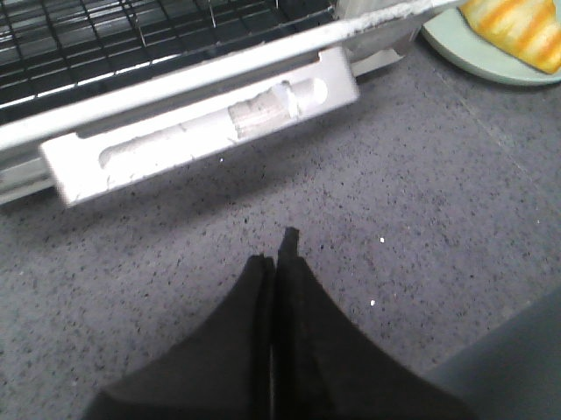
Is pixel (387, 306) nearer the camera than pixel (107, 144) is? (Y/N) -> N
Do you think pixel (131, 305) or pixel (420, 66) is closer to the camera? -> pixel (131, 305)
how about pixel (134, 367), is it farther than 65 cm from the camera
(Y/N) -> N
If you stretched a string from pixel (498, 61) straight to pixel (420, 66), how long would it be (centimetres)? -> 7.8
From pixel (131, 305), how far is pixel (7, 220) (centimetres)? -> 11.2
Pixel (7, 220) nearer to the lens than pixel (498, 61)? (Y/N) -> Y
